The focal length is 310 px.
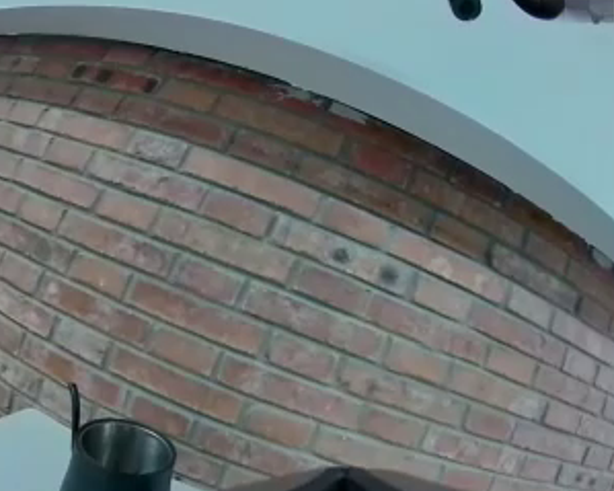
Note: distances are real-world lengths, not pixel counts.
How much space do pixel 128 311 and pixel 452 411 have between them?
0.564 m

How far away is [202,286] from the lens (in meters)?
0.475

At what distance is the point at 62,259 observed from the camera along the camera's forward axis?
18.99 inches

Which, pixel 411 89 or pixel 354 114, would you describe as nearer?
pixel 411 89

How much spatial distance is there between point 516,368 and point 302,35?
2.086 feet

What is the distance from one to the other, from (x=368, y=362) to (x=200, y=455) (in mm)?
313

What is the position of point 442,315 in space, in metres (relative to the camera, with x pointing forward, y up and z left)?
(0.472, -0.110, -0.223)

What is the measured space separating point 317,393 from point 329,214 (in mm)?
284

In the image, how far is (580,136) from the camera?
40.7 cm

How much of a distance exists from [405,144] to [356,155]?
92mm

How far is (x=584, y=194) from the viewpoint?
38.4 cm

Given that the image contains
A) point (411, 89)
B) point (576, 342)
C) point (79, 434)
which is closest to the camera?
point (79, 434)

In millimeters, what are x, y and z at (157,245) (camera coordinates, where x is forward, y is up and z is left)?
(489, 7, 239)

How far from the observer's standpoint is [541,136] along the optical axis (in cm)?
40.0

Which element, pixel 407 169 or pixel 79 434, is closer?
pixel 79 434

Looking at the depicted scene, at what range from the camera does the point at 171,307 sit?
0.467 m

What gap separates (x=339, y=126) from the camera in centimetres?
53.9

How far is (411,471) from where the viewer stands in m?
0.410

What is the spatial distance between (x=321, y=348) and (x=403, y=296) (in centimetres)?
15.6

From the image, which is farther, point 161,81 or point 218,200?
point 161,81

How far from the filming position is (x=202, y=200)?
0.507 metres

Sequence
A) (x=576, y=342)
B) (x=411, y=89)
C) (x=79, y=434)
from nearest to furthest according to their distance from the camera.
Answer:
(x=79, y=434)
(x=411, y=89)
(x=576, y=342)

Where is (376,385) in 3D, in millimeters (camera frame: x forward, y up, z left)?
(445, -218, -108)
